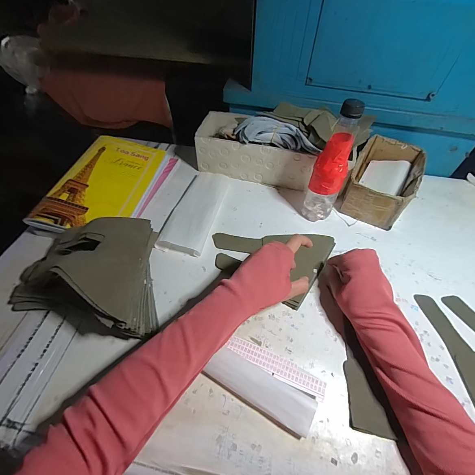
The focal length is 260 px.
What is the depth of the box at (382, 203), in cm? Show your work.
Endpoints: (401, 142), (367, 223)
Physical span ≈ 18.0 cm
Apparent span = √((401 − 367)² + (223 − 142)²) = 88 px
Distance = focal length × physical span / apparent span = 260 × 18.0 / 88 = 53.2 cm
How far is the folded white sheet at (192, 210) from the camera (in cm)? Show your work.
Endpoints: (210, 173), (177, 251)
Physical span ≈ 16.8 cm
Apparent span = √((210 − 177)² + (251 − 173)²) = 85 px
Distance = focal length × physical span / apparent span = 260 × 16.8 / 85 = 51.4 cm
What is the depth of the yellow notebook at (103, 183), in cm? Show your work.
Endpoints: (24, 221), (164, 151)
Physical span ≈ 30.9 cm
Apparent span = √((164 − 24)² + (221 − 151)²) = 157 px
Distance = focal length × physical span / apparent span = 260 × 30.9 / 157 = 51.2 cm
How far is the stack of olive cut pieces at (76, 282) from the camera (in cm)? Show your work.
Endpoints: (8, 301), (155, 301)
Physical span ≈ 21.7 cm
Apparent span = 155 − 8 = 147 px
Distance = focal length × physical span / apparent span = 260 × 21.7 / 147 = 38.4 cm
